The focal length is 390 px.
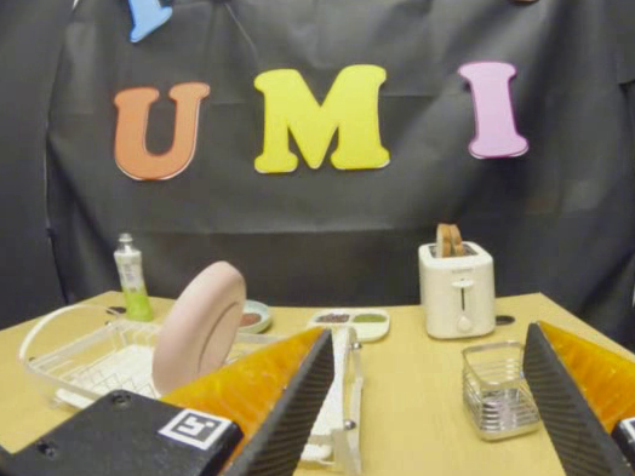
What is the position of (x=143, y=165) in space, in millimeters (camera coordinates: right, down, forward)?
(-512, -206, 1022)

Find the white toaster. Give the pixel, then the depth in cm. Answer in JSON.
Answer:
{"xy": [456, 288], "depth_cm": 61.4}

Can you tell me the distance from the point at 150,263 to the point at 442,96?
0.97 m

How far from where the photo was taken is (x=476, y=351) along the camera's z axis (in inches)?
15.67

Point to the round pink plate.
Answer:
[199, 326]

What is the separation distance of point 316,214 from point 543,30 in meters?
0.88

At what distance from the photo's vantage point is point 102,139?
3.376ft

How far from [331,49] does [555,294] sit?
3.248 feet

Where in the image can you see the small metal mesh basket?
(498,389)

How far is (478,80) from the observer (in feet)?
2.91

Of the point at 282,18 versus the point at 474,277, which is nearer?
the point at 474,277

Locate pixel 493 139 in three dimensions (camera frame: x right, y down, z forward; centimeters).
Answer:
(44.9, -28.8, 90.2)

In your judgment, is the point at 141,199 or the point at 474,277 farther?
the point at 141,199

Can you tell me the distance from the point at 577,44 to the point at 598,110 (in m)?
0.25

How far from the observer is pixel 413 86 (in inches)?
36.38

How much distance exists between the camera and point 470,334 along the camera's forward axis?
24.51 inches

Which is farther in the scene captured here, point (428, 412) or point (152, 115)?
point (152, 115)

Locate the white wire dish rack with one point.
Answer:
[96,357]

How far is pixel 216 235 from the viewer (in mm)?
1021

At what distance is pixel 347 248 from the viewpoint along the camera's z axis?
38.75 inches

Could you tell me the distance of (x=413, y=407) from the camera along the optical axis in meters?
0.42
